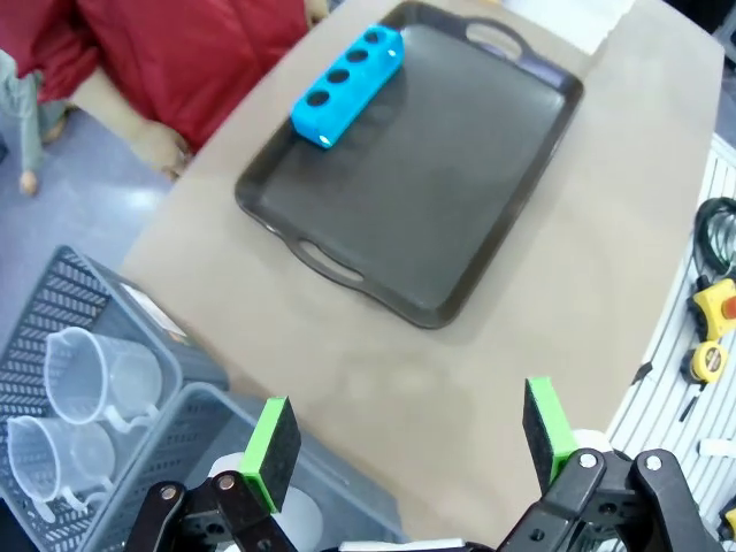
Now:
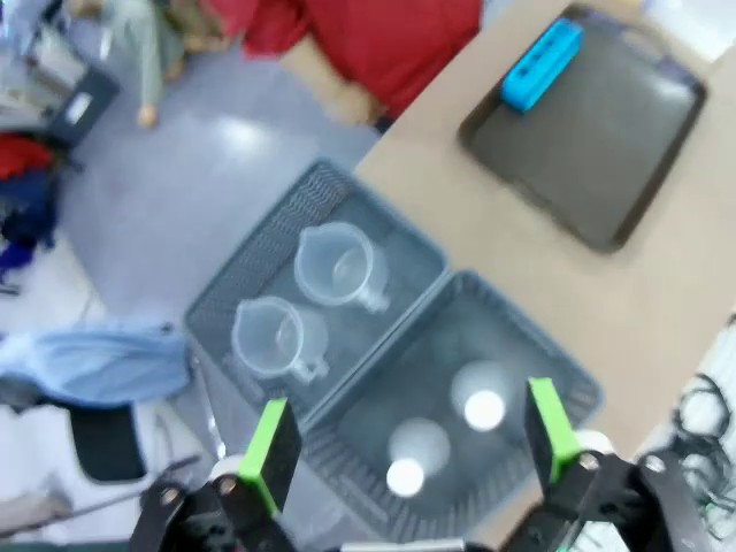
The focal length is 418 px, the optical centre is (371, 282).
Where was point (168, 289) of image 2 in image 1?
hidden
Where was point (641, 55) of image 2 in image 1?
[492, 58]
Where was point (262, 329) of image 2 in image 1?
[48, 442]
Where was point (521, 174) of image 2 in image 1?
[319, 234]
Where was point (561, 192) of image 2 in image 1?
[373, 252]
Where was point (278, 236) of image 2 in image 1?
[46, 338]
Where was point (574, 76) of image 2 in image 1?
[397, 96]
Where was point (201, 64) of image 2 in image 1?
[80, 124]
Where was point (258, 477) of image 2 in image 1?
on the gripper
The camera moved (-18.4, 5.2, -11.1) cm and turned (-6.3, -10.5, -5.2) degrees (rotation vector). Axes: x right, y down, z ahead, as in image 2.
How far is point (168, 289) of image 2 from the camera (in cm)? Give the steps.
In image 1: hidden, so can't triangulate
Depth ≈ 178.2 cm
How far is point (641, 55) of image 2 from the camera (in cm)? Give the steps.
In image 1: (492, 58)
Lens distortion: too large to triangulate
Depth ≈ 53.4 cm
